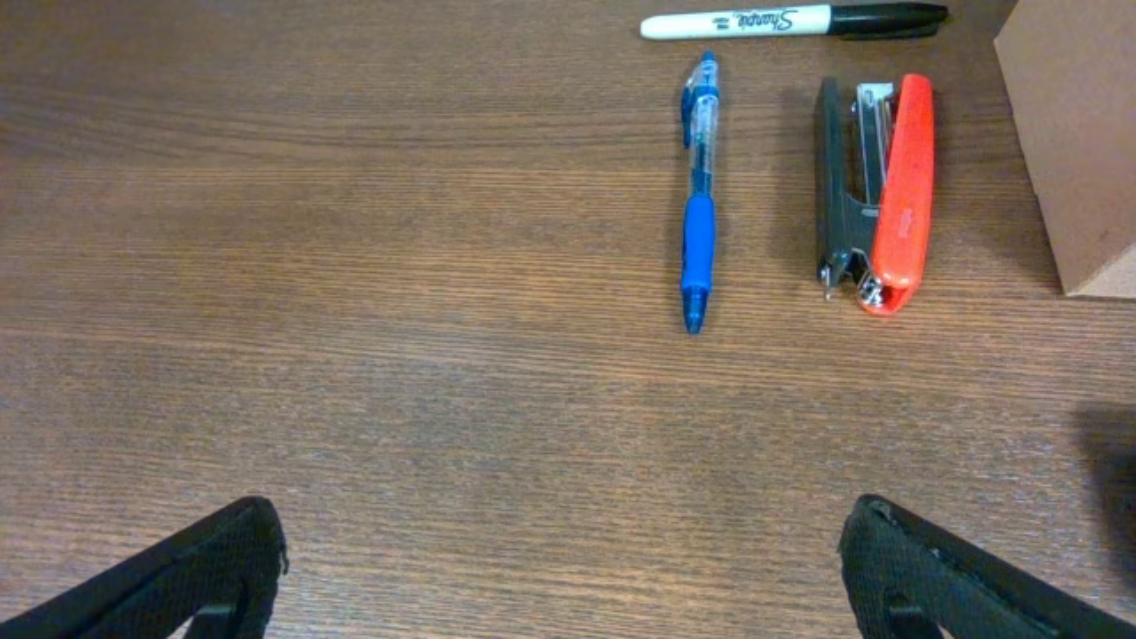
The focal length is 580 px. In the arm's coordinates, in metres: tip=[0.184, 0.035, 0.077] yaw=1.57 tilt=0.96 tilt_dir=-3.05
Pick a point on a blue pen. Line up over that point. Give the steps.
Blue pen: at (700, 94)
Going straight down, the gripper lands at: (602, 574)
Error right in the image ≈ 0.046 m
Error up in the image ≈ 0.192 m
Image right, in the arm's axes = (cos(yaw), sin(yaw)) = (cos(1.57), sin(1.57)) = (0.001, 1.000)
Image up, in the arm's axes = (-sin(yaw), cos(yaw)) = (-1.000, 0.001)
Move = error right × image right + error up × image up = 0.046 × (0.001, 1.000) + 0.192 × (-1.000, 0.001) = (-0.192, 0.046) m
Goal = tip + move = (0.184, 0.035) + (-0.192, 0.046) = (-0.008, 0.081) m
Length of the move = √((-0.192)² + 0.046²) = 0.197 m
Lined up before the move (within 0.02 m)? 0.197 ≥ 0.02, so no
